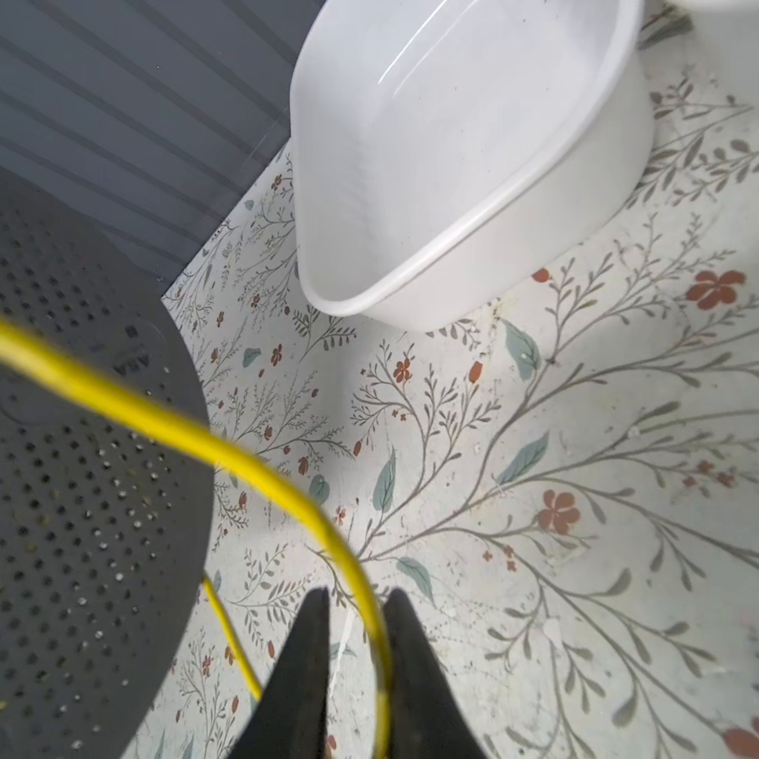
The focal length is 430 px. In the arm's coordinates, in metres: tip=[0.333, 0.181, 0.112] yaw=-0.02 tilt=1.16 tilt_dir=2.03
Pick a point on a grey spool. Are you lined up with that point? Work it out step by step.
Grey spool: pixel (0, 641)
Going straight down, the gripper lands at: (551, 609)
Gap right in the picture: about -0.063 m
Gap up in the picture: about -0.004 m
Picture right, in the arm's axes = (cos(yaw), sin(yaw)) = (cos(-0.02), sin(-0.02)) = (1.000, -0.020)
Picture up, in the arm's axes = (-sin(yaw), cos(yaw)) = (0.020, 1.000)
Move = gap right * picture right + gap up * picture up = -0.063 * (1.000, -0.020) + (-0.004) * (0.020, 1.000) = (-0.063, -0.003) m
Goal = tip + move = (0.333, 0.181) + (-0.063, -0.003) = (0.270, 0.178) m
Distance to move = sqrt((-0.063)^2 + (-0.003)^2) = 0.063 m
Lined up (within 0.02 m)? 0.063 >= 0.02, so no
